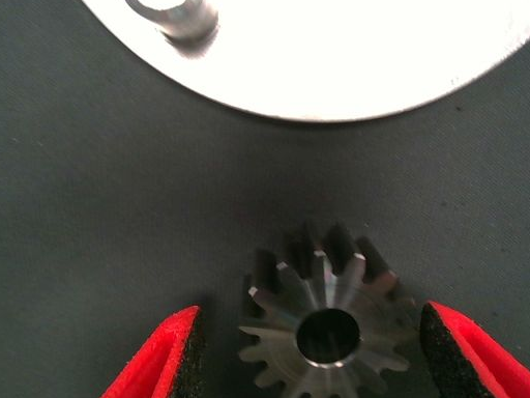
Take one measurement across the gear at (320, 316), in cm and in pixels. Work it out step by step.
Real size ≈ 3.9 cm
Edge pixels: (246, 298), (409, 339)
Size in the image = √((409 - 246)² + (339 - 298)²) = 168 px
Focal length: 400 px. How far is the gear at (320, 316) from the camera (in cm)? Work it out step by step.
Distance = focal length · real size / size in the image = 400 · 3.9 / 168 = 9.3 cm
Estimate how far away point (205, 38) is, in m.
0.091
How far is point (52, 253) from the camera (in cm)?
11.1
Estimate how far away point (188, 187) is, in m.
0.107
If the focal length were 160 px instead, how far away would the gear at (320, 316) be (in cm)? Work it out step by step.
Distance = focal length · real size / size in the image = 160 · 3.9 / 168 = 3.7 cm
